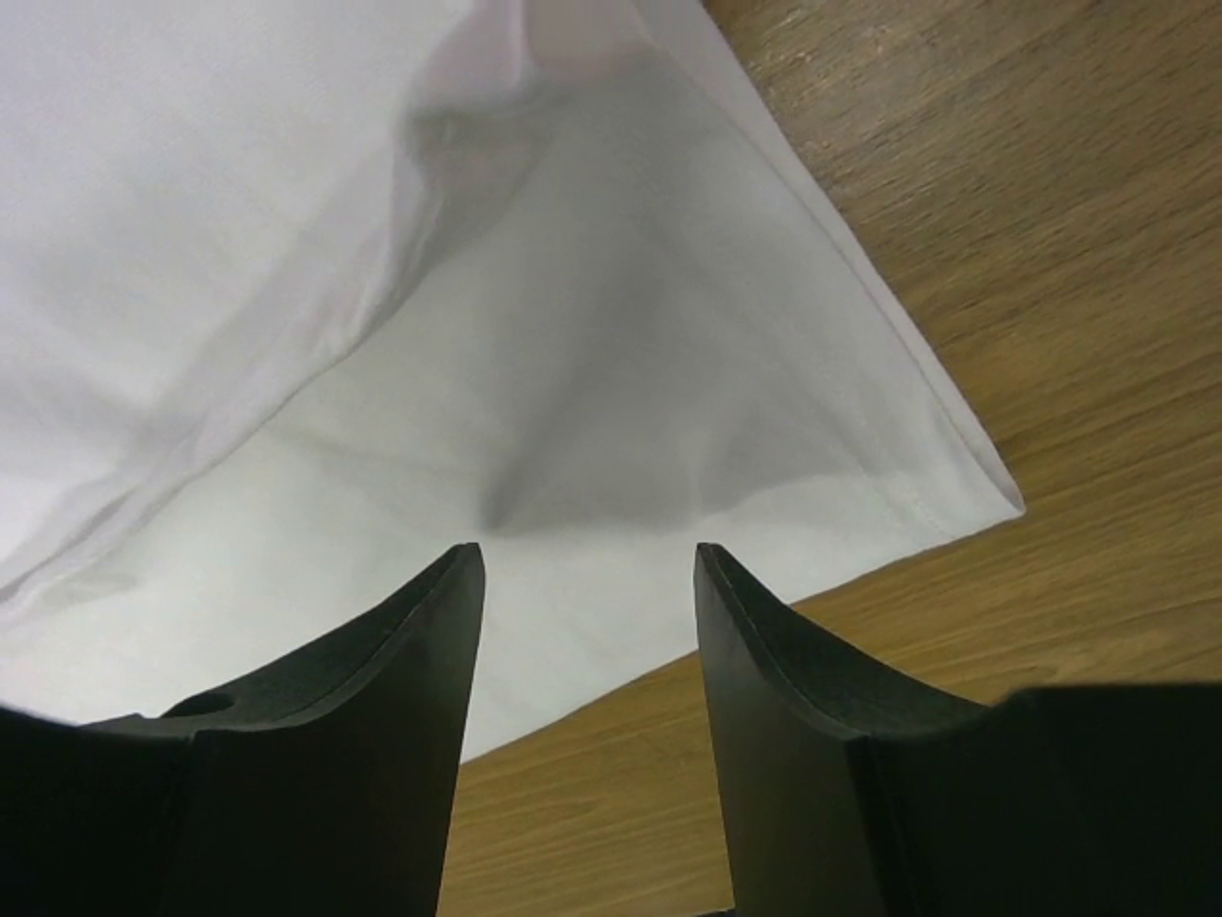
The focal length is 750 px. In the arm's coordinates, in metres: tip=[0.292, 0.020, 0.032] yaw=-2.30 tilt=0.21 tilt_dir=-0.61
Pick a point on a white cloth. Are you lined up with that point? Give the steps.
White cloth: pixel (634, 352)
Spot straight below the gripper: (590, 497)
Gap right in the image ≈ 0.009 m
Gap up in the image ≈ 0.036 m
Image right, in the arm's axes = (cos(yaw), sin(yaw)) = (cos(-2.30), sin(-2.30)) = (-0.666, -0.746)
Image up, in the arm's axes = (-sin(yaw), cos(yaw)) = (0.746, -0.666)
Move = gap right × image right + gap up × image up = 0.009 × (-0.666, -0.746) + 0.036 × (0.746, -0.666) = (0.021, -0.031) m
New position = tip + move = (0.292, 0.020) + (0.021, -0.031) = (0.313, -0.011) m
Distance to move = √(0.021² + (-0.031)²) = 0.037 m
Lined up (within 0.02 m)? 0.037 ≥ 0.02, so no
